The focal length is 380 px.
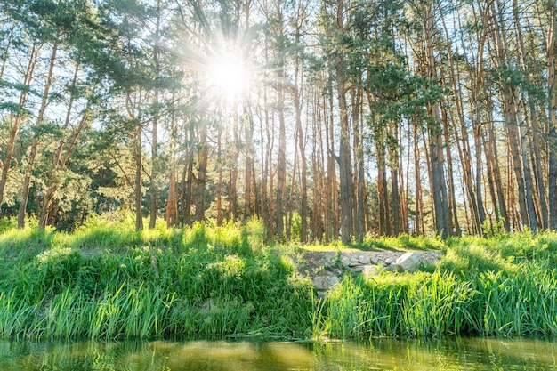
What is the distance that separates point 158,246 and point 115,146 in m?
4.10

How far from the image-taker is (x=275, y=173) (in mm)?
23359

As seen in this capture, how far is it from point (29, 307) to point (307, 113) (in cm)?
1796

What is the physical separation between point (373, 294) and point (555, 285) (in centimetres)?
303

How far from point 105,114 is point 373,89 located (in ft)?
25.5

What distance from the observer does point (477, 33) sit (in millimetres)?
15102

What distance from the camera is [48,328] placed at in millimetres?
5289

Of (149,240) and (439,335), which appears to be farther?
(149,240)

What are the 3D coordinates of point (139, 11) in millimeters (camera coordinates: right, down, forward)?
(-4251, -5324, 11727)

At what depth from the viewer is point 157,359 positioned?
3857 millimetres

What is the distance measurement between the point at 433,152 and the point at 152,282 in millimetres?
10489

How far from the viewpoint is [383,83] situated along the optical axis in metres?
11.2

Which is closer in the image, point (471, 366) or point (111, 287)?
point (471, 366)

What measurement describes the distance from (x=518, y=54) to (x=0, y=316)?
19.6 meters

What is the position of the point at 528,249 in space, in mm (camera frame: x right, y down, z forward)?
(5898, 1514, 9078)

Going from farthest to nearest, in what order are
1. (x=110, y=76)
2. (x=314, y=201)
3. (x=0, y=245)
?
1. (x=314, y=201)
2. (x=110, y=76)
3. (x=0, y=245)

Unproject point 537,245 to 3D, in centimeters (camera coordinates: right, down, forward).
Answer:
(616, 141, 912)

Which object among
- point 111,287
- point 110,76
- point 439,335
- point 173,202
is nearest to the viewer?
point 439,335

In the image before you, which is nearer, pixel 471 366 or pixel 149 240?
pixel 471 366

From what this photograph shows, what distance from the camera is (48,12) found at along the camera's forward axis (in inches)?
492

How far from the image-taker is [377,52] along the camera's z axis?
12719 mm

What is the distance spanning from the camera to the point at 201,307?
6426mm

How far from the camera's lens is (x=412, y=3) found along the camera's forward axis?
43.9 ft
